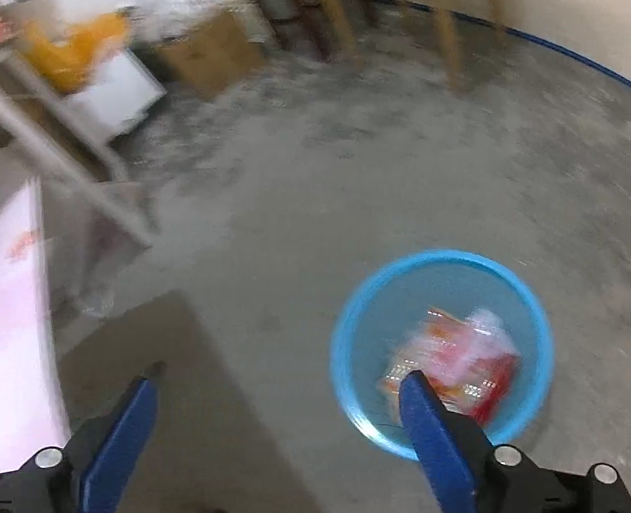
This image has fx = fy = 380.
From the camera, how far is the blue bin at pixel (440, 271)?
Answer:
477 mm.
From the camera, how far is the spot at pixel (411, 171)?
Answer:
826 mm.
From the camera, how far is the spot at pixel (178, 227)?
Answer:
1011 mm.
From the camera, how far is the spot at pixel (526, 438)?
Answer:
474 mm.
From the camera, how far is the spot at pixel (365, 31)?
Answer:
1239 mm.
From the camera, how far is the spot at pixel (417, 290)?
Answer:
501 mm.
